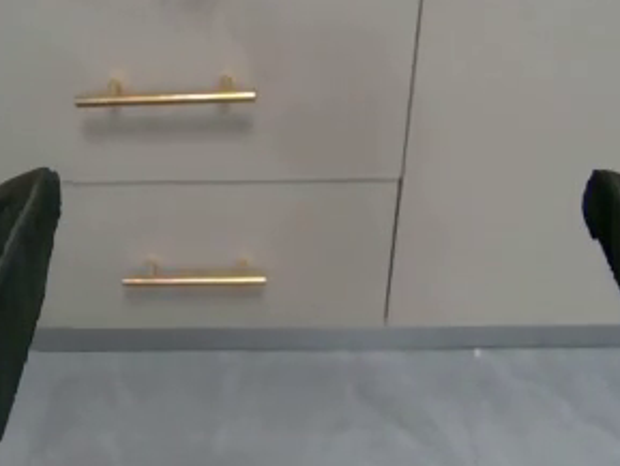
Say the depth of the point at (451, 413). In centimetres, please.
I'd say 81.9 centimetres.
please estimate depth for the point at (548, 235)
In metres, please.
Approximately 0.807 metres.
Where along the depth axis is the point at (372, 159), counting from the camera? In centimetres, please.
I'd say 71.5 centimetres.
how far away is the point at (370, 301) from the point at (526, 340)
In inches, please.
roughly 8.0 inches
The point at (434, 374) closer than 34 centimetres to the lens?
Nope.
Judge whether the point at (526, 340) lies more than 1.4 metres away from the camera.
Nope.
